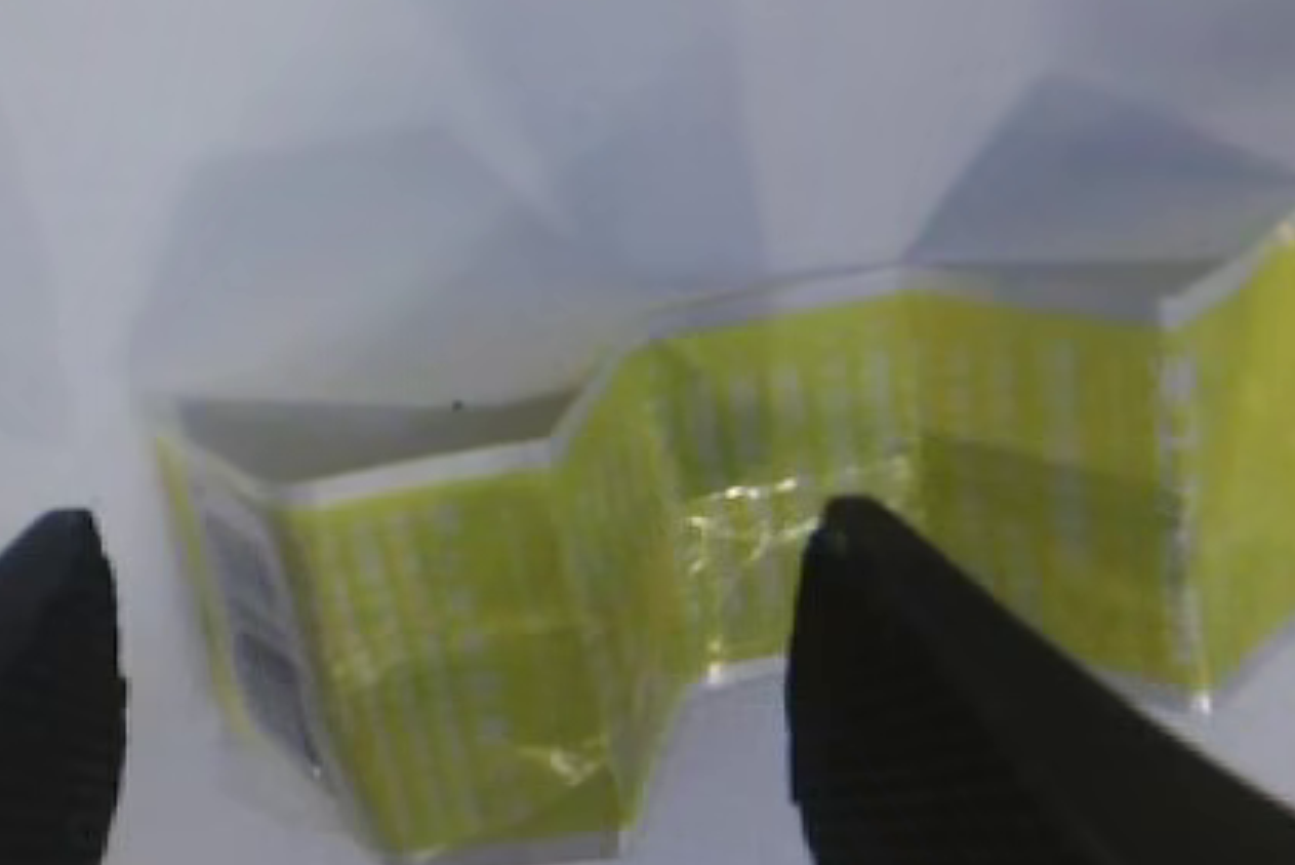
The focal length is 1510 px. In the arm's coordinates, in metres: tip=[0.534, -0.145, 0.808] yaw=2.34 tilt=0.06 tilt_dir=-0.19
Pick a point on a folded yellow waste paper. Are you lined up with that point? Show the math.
Folded yellow waste paper: at (761, 537)
Where the gripper would land: (444, 549)
Gap right in the image: about 0.027 m
Gap up in the image: about -0.007 m
Image right, in the arm's axes = (cos(yaw), sin(yaw)) = (cos(2.34), sin(2.34)) = (-0.696, 0.718)
Image up, in the arm's axes = (-sin(yaw), cos(yaw)) = (-0.718, -0.696)
Move = gap right * image right + gap up * image up = 0.027 * (-0.696, 0.718) + (-0.007) * (-0.718, -0.696) = (-0.014, 0.024) m
Goal = tip + move = (0.534, -0.145) + (-0.014, 0.024) = (0.520, -0.121) m
Length of the move = sqrt((-0.014)^2 + 0.024^2) = 0.028 m
Lined up (within 0.02 m)? 0.028 >= 0.02, so no
